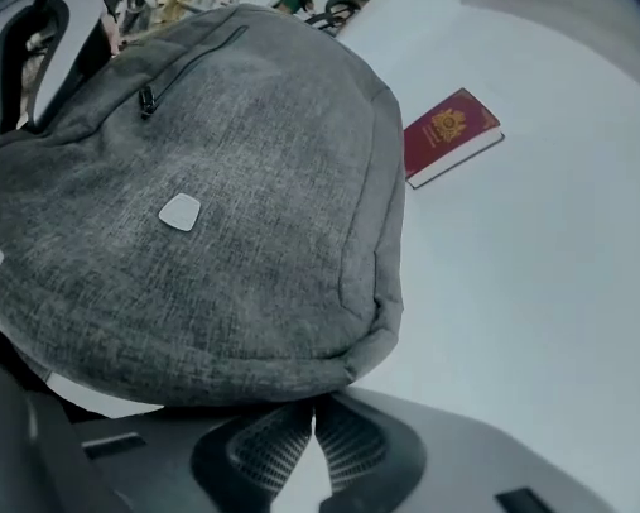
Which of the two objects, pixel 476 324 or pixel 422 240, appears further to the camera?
pixel 422 240

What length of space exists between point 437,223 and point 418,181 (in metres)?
0.108

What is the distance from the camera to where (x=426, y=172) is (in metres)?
0.366

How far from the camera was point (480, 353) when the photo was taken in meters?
0.220

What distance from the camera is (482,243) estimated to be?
10.56 inches

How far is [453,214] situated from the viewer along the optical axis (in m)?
0.326

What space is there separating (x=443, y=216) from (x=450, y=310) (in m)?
0.181

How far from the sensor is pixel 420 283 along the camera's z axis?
1.037 feet

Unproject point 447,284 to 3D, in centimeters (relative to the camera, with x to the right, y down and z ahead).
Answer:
(22.8, 4.5, 30.4)

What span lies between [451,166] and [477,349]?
1.130ft

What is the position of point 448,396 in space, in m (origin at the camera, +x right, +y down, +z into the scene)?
(0.217, 0.220, 0.229)

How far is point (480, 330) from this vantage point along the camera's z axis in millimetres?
233

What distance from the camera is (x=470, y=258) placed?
282 millimetres

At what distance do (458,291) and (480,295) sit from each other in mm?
38

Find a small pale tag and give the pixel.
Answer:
(179, 214)

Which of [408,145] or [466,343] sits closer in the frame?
[466,343]

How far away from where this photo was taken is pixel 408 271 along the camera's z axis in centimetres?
31.0
